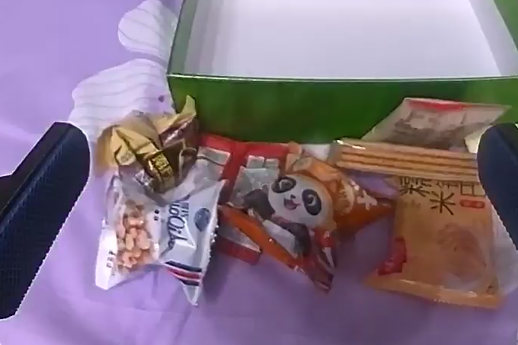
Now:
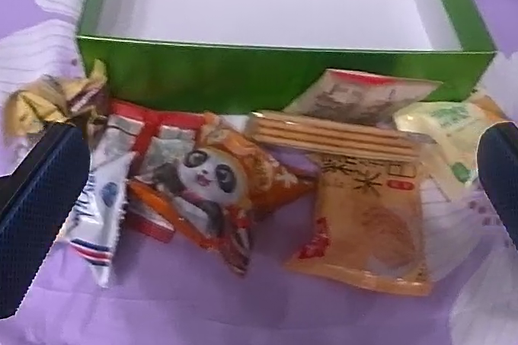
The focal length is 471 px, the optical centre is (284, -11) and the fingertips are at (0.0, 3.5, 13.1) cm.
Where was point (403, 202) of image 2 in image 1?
[475, 220]
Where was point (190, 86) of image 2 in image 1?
[276, 118]
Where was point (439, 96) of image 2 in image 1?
[507, 119]
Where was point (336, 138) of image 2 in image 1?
[413, 162]
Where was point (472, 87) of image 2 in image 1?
out of view
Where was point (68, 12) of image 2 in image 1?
[153, 51]
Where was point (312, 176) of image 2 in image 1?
[391, 198]
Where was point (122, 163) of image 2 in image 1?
[213, 191]
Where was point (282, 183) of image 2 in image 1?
[363, 206]
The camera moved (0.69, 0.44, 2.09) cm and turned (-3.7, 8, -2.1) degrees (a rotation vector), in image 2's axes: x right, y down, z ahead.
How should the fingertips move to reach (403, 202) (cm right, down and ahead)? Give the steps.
Match in image 1: (475, 220)
Lens distortion: too large to triangulate
Estimated depth ≈ 24.0 cm
Right of the camera ≈ 6.7 cm
Down from the camera ≈ 12.0 cm
From the fingertips = (right, down, depth) - fingertips = (6.7, 12.0, 24.0) - (0.0, 3.5, 13.1) = (6.7, 8.5, 10.9) cm
If I closed now, would that point be between the fingertips? no
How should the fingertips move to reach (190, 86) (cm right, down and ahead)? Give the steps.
Match in image 1: (276, 118)
Lens distortion: too large to triangulate
Estimated depth ≈ 28.4 cm
Right of the camera ≈ -5.9 cm
Down from the camera ≈ 6.0 cm
From the fingertips = (right, down, depth) - fingertips = (-5.9, 6.0, 28.4) - (0.0, 3.5, 13.1) = (-5.9, 2.5, 15.3) cm
If I closed now, would that point be between the fingertips? no
